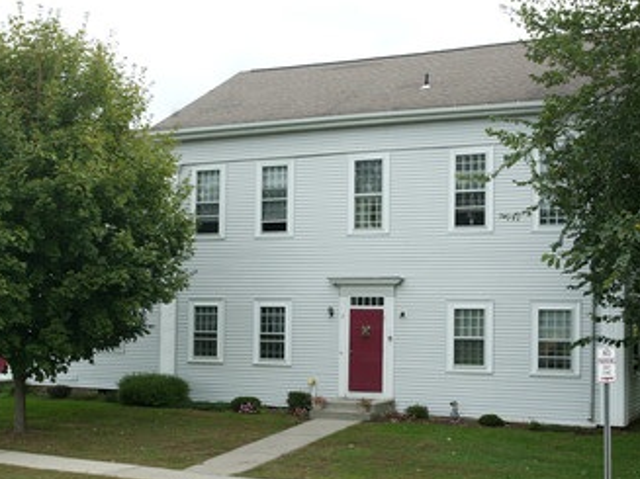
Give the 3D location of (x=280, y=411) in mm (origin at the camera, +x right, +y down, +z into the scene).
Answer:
(-932, 4090, 21280)

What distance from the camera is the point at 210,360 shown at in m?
22.6

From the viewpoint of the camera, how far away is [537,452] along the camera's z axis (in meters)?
16.1

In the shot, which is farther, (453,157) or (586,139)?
(453,157)

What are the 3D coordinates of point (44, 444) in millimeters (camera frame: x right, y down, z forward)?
(-5480, 4081, 17763)

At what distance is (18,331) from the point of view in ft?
56.8

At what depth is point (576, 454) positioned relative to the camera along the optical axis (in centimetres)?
1604

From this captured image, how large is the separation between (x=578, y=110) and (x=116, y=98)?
918 centimetres

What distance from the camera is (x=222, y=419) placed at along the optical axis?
20.3 m

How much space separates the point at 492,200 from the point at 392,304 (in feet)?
10.7

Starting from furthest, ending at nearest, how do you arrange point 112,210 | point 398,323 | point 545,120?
point 398,323, point 112,210, point 545,120

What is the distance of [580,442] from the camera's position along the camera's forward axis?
17179 mm

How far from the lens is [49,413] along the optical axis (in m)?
21.6

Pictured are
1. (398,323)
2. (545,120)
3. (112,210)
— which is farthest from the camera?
(398,323)

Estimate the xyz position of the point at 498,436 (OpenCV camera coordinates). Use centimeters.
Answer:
(350, 389, 1764)

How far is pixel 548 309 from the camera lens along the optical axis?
1923cm

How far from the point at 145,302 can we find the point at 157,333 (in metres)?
5.49

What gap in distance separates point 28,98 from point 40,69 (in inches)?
25.3

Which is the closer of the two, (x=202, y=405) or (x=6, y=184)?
(x=6, y=184)

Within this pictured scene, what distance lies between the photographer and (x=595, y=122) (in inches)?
587

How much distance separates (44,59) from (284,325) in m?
8.28

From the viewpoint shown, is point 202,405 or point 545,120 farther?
point 202,405

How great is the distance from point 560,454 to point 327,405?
19.6 ft
